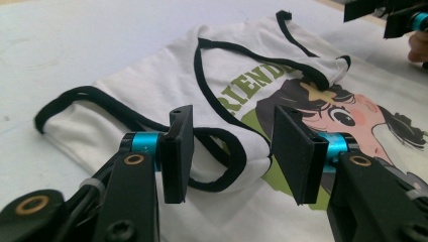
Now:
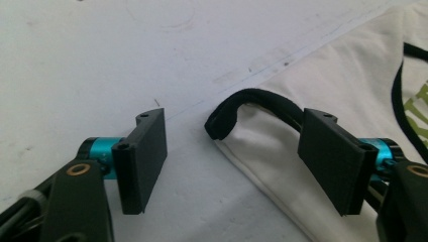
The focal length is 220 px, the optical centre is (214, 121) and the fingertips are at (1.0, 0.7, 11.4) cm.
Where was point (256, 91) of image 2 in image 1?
[83, 89]
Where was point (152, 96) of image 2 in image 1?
[4, 115]
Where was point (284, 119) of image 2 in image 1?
[105, 108]
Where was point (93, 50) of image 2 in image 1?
out of view
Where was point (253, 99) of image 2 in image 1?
[81, 96]
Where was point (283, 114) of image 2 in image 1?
[103, 104]
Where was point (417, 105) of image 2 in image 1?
[233, 89]
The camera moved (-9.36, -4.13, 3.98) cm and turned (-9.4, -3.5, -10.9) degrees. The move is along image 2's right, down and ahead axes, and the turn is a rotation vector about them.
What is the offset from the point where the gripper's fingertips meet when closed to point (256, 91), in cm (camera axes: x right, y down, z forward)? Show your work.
Match in image 1: (83, 89)
Lens distortion: small
Corrected for the turn = (83, 89) rotated by (9.4, 3.5, 10.9) degrees = (107, 29)
Parallax in x = 107 - 256 = -149 px
Pixels from centre = 107 - 214 = -107 px
Depth = (focal length · move right - pixels from centre · move ahead) / parallax = (220 · (-9.36) - (-107) · 3.98) / (-149) = (-2059.2 - (-425.86)) / (-149) = -1633.34 / (-149) = 11.0 cm
Right of the camera = (x - centre x) · depth / focal length = (256 - 214) · 11.0 / 220 = 2.1 cm
Down from the camera = (y - centre y) · depth / focal length = (91 - 121) · 11.0 / 220 = -1.5 cm
From the fingertips = (right, down, depth) - fingertips = (2.1, -1.5, 11.0) - (1.0, 0.7, 11.4) = (1.1, -2.2, -0.4) cm
Between the fingers? no
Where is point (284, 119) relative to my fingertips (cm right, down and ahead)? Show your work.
Match in image 1: (105, 108)
Lens distortion: small
Corrected for the turn = (105, 108) rotated by (9.4, 3.5, 10.9) degrees = (126, 53)
Parallax in x = 126 - 284 = -158 px
Pixels from centre = 126 - 214 = -88 px
Depth = (focal length · move right - pixels from centre · move ahead) / parallax = (220 · (-9.36) - (-88) · 3.98) / (-158) = (-2059.2 - (-350.24)) / (-158) = -1708.96 / (-158) = 10.8 cm
Right of the camera = (x - centre x) · depth / focal length = (284 - 214) · 10.8 / 220 = 3.4 cm
Down from the camera = (y - centre y) · depth / focal length = (119 - 121) · 10.8 / 220 = -0.1 cm
From the fingertips = (right, down, depth) - fingertips = (3.4, -0.1, 10.8) - (1.0, 0.7, 11.4) = (2.4, -0.8, -0.6) cm
Between the fingers? maybe
